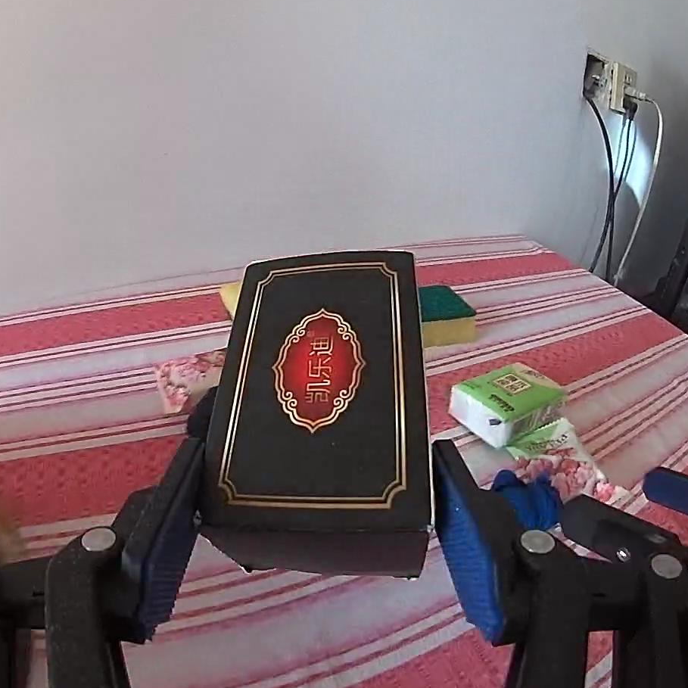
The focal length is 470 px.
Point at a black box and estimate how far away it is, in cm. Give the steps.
Position in the image: (324, 405)
Edge pixels: (213, 414), (426, 414)
Span in pixels = 426 - 213 = 213 px
Physical span ≈ 5.5 cm
Depth = focal length * physical span / span in pixels = 470 * 5.5 / 213 = 12.1 cm
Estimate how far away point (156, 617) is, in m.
0.072
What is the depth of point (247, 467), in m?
0.111
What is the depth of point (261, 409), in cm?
12.0
